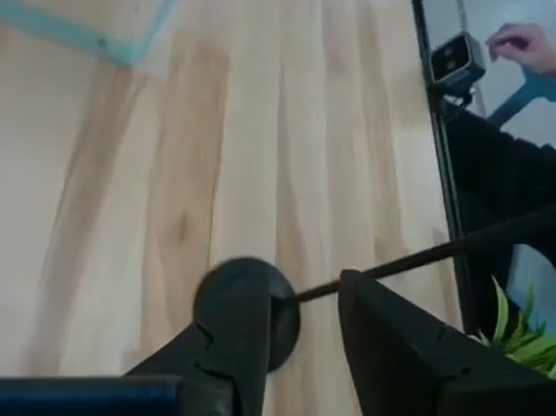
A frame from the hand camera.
What's farther from the viewpoint: the spot at column 329, row 299 or the spot at column 36, row 203? Answer in a sentence.
Answer:
That would be the spot at column 329, row 299.
Taking the spot at column 111, row 364 as the reference, how far behind it is the spot at column 313, row 92 in depth? No need to be exact. Answer in a sentence.
Answer:
The spot at column 313, row 92 sits 4 inches further back.
Give me the depth of the spot at column 172, row 167. No need to be exact. Answer in a sentence.
Answer:
I'd say 10 inches.
The spot at column 245, row 190 is how far from the camera? No need to be exact. Answer in a sentence.
Answer:
The depth is 10 inches.
